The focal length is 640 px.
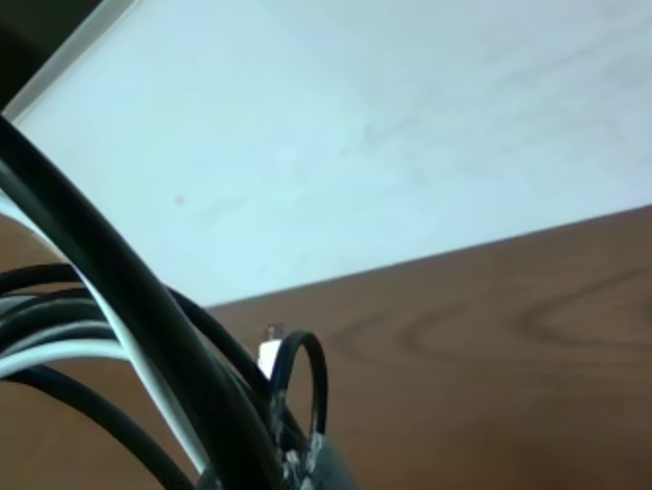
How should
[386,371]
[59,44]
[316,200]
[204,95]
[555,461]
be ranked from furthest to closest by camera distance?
[59,44] → [316,200] → [204,95] → [386,371] → [555,461]

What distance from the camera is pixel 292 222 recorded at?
68.6 cm

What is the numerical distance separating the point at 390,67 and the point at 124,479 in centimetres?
52.3

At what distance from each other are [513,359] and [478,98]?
0.646ft

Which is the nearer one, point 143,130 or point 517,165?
point 517,165

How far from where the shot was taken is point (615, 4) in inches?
16.51

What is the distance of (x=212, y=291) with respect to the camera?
85.5cm

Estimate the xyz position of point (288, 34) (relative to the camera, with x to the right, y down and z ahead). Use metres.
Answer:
(-0.032, -0.171, 0.523)

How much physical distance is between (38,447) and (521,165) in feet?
2.531

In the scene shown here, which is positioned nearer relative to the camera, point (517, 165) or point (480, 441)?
point (480, 441)

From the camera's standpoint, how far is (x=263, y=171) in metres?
0.649

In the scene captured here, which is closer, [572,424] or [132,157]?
[572,424]

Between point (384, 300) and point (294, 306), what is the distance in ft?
0.466

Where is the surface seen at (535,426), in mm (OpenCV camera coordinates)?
(135, 118, 425)

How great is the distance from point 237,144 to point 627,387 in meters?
0.404

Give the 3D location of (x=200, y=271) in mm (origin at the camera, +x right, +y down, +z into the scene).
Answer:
(-168, 35, 837)

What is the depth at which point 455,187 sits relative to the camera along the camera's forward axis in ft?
1.867

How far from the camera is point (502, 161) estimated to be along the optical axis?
1.741 feet

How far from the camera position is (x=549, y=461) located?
15.74 inches

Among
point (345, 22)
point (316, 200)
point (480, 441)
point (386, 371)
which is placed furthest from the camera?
point (316, 200)

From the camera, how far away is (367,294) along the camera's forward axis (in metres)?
0.664

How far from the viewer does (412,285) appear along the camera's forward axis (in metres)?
0.625

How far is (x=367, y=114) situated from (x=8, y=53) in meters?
0.500
